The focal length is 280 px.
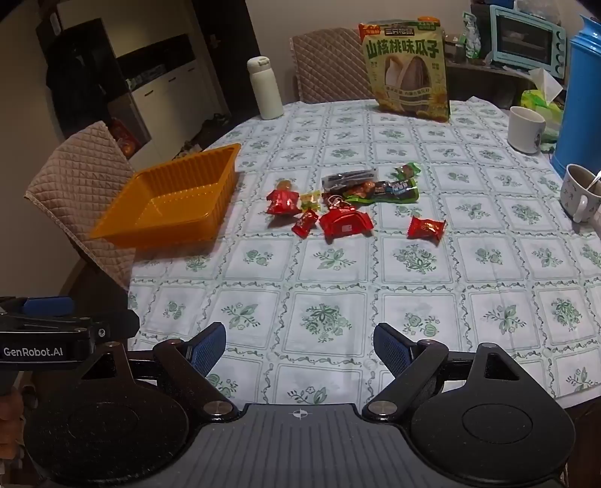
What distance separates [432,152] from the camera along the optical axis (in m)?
0.463

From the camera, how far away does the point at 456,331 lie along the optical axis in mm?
250

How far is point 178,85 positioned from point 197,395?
10.069 feet

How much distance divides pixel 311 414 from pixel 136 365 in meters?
0.063

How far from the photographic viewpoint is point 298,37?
1009 mm

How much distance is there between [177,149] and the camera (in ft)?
7.835

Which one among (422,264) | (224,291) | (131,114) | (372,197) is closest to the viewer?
(422,264)

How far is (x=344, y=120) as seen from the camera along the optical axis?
620 millimetres

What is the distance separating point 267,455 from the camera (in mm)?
43

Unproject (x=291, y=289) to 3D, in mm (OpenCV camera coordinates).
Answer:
(-10, 35, 328)

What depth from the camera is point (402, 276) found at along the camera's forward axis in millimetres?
309

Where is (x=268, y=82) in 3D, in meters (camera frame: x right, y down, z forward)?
(-0.084, -0.477, 0.643)

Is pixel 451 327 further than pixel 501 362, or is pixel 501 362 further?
pixel 451 327

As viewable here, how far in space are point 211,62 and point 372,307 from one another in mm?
3486

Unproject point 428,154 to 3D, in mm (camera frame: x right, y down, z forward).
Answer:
(241, -197, 462)

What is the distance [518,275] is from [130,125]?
102.82 inches

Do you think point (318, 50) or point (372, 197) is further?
point (318, 50)

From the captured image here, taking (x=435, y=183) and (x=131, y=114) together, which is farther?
(x=131, y=114)

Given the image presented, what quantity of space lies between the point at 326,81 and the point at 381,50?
0.773 meters

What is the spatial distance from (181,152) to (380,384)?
273.6cm

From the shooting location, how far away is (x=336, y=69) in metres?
1.098

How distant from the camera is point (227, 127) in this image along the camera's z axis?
2853mm

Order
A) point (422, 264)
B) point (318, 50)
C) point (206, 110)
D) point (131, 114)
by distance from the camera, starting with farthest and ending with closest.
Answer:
point (206, 110) > point (131, 114) > point (318, 50) > point (422, 264)
